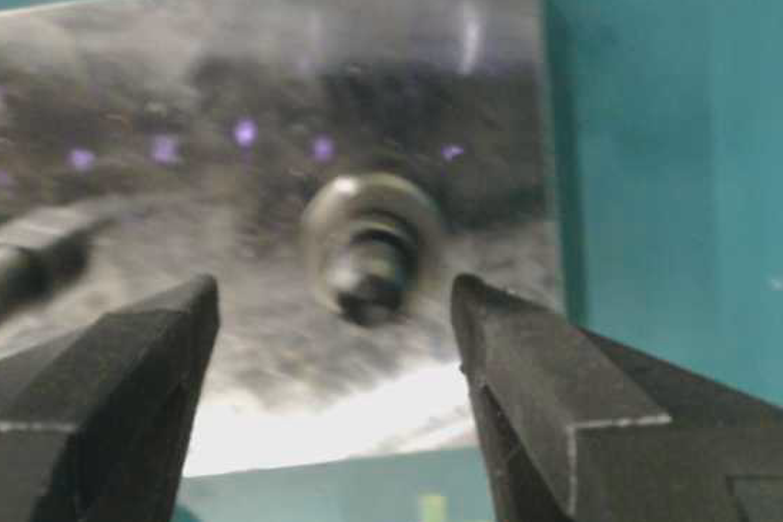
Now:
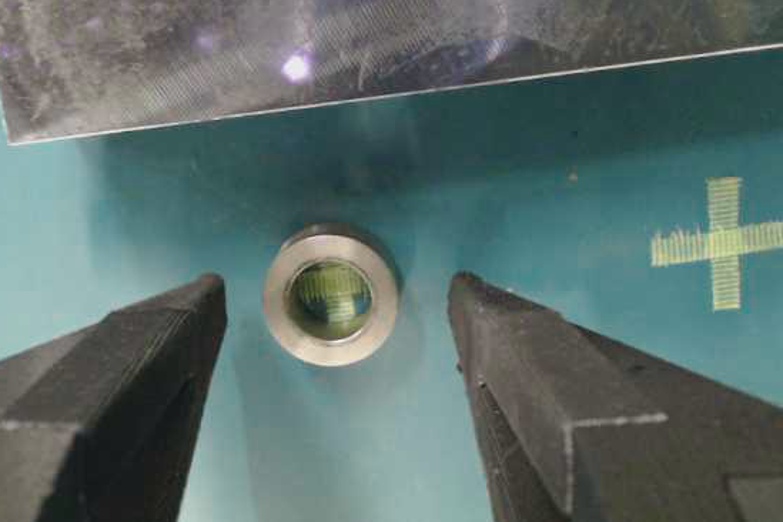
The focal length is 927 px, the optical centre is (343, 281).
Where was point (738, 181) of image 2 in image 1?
[444, 498]
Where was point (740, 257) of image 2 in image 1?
out of view
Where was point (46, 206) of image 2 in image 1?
out of view
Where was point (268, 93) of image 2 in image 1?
hidden
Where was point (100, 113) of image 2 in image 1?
out of view
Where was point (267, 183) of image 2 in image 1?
hidden
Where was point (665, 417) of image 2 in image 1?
on the gripper
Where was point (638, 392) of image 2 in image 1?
on the gripper
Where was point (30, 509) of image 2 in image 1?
on the gripper
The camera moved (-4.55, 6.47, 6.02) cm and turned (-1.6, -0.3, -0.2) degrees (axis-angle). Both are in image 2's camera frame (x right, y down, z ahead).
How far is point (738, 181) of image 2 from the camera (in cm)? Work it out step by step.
In image 1: (444, 498)
Lens distortion: small
Corrected for the turn = (444, 498) rotated by (1.6, 0.3, 0.2) degrees = (448, 471)
Shift in x = 448 - 738 = -290 px
Pixels from centre = 448 - 343 = 105 px
Depth = (focal length * move right - pixels from centre * move ahead) / shift = (927 * (-4.55) - 105 * 6.02) / (-290) = (-4217.85 - 632.1) / (-290) = -4849.95 / (-290) = 16.7 cm
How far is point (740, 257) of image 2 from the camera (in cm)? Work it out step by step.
In image 1: out of view, so can't triangulate
Estimated depth ~ 17.1 cm
